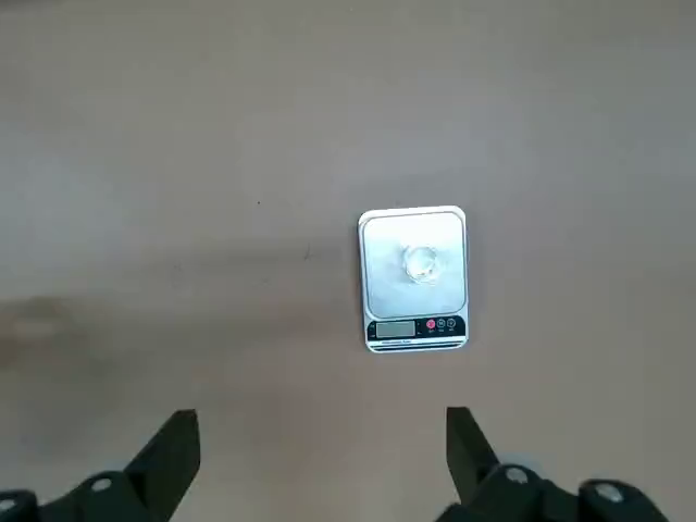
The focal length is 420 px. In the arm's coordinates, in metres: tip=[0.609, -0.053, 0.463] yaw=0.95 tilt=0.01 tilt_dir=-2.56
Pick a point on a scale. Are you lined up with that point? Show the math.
Scale: pixel (411, 247)
Going straight down, the gripper lands at: (346, 265)
Error right in the picture ≈ 0.088 m
Error up in the picture ≈ 0.027 m
Picture right, in the arm's axes = (cos(yaw), sin(yaw)) = (cos(0.95), sin(0.95)) = (0.582, 0.813)
Picture up, in the arm's axes = (-sin(yaw), cos(yaw)) = (-0.813, 0.582)
Move = error right * picture right + error up * picture up = 0.088 * (0.582, 0.813) + 0.027 * (-0.813, 0.582) = (0.029, 0.087) m
Target = tip + move = (0.609, -0.053) + (0.029, 0.087) = (0.638, 0.034) m
Distance to move = sqrt(0.029^2 + 0.087^2) = 0.092 m
Lined up (within 0.02 m)? 0.092 >= 0.02, so no
